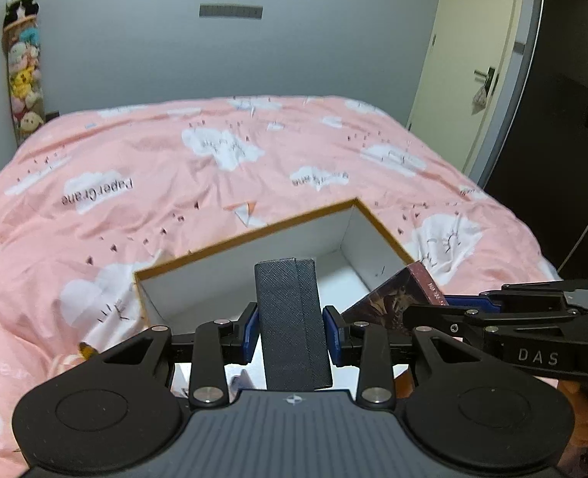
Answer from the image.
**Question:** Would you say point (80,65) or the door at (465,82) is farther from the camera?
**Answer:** The door at (465,82).

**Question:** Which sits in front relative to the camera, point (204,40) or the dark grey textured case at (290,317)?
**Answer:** The dark grey textured case at (290,317).

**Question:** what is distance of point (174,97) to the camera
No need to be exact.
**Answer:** Approx. 1.7 m.

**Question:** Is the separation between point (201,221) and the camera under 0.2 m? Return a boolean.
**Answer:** False

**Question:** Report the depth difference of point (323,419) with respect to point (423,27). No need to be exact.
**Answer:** Approx. -1.8 m.

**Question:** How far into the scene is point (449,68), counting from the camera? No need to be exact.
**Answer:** Approx. 1.8 m.

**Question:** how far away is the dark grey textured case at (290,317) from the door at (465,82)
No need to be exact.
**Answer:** Approx. 2.4 m.

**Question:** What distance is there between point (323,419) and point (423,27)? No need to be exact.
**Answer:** Approx. 2.8 m.

